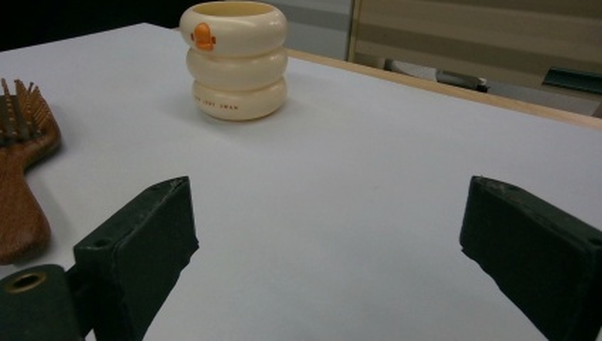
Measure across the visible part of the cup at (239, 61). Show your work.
True size ≈ 9.8 cm
Edges: (186, 61), (287, 61)
Size in the image = 287 - 186 = 101 px
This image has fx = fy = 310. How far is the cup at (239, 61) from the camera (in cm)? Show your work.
Depth = focal length · true size / size in the image = 310 · 9.8 / 101 = 30.1 cm
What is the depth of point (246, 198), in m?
0.23
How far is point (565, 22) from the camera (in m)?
1.05
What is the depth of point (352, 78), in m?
0.43
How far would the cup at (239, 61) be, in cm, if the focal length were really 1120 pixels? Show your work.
Depth = focal length · true size / size in the image = 1120 · 9.8 / 101 = 108.7 cm
